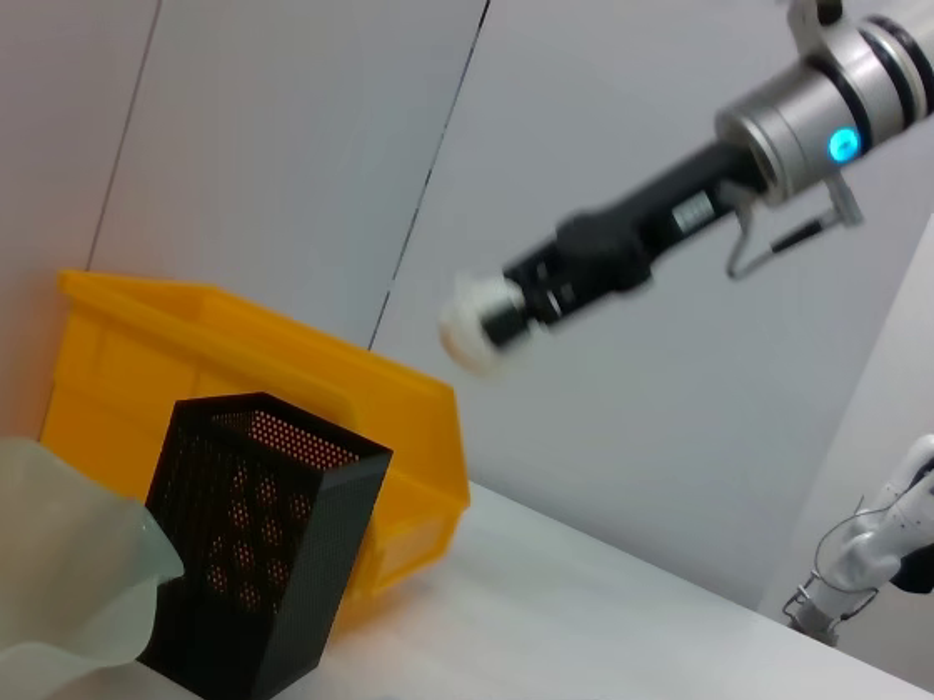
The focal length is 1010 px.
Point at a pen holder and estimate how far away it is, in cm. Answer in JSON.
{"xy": [257, 569], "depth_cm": 39.8}
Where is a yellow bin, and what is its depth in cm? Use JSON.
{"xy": [202, 359], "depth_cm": 50.7}
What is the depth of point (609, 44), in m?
0.843
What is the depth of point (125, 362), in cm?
52.4
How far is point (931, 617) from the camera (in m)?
2.211
